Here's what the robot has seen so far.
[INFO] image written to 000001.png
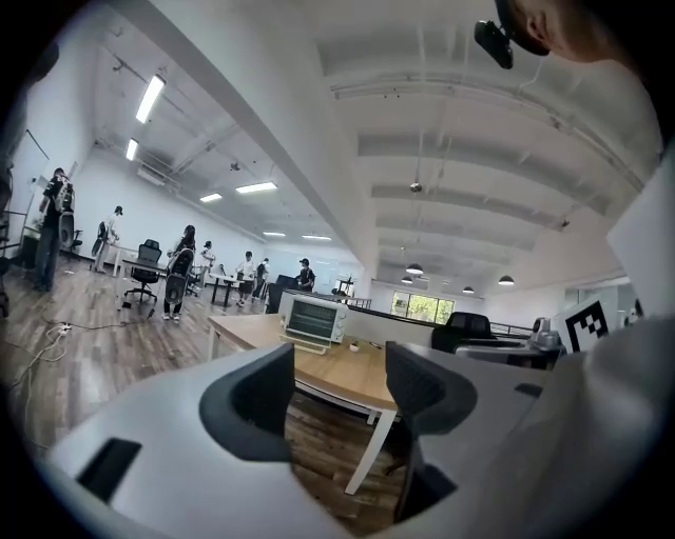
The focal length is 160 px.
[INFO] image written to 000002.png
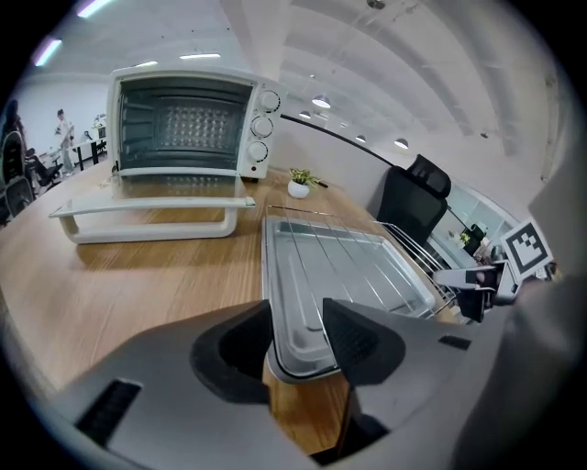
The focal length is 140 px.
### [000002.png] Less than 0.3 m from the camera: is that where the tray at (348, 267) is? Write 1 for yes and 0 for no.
1

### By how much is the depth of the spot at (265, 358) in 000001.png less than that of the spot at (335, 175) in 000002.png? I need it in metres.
0.63 m

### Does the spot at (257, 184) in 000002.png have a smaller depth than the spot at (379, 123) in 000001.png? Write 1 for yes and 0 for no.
1

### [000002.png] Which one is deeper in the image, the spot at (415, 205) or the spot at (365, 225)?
the spot at (415, 205)

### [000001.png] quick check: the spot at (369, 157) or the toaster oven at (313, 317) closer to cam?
the toaster oven at (313, 317)

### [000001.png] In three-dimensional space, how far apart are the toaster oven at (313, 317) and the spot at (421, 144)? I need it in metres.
~2.34 m

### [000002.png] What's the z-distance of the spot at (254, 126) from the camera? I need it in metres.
~0.27 m

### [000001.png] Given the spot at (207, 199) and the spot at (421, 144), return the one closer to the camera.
the spot at (421, 144)

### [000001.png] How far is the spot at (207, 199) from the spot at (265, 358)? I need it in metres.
~5.88 m

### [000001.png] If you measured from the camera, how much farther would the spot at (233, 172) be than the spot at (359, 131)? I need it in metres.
~1.23 m

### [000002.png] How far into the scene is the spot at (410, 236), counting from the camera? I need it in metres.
~0.80 m

